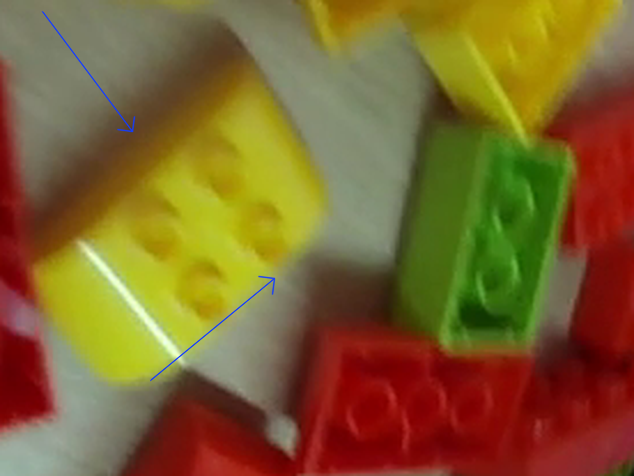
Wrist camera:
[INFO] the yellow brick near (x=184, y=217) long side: 6 cm
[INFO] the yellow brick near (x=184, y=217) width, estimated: 4 cm
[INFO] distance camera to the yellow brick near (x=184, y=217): 17 cm
